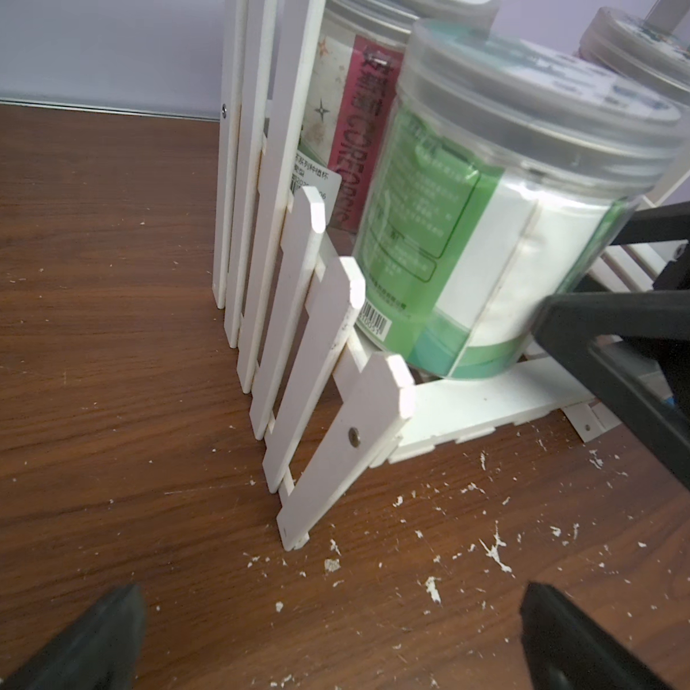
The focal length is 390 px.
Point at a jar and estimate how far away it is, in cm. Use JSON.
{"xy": [528, 149], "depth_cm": 9.8}
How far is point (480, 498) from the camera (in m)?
0.290
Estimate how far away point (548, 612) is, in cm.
8.2
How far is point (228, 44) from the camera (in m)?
0.191
